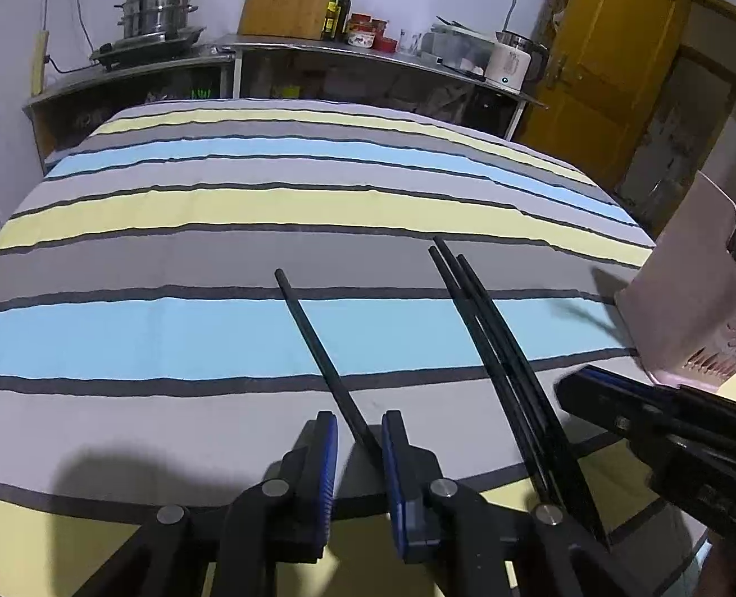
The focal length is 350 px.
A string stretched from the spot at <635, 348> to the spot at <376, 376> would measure 21 cm.
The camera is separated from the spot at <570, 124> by 125 cm.
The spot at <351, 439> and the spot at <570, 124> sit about 171 cm from each other.
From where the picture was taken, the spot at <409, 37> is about 112 cm away.
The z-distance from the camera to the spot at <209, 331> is 14 cm.
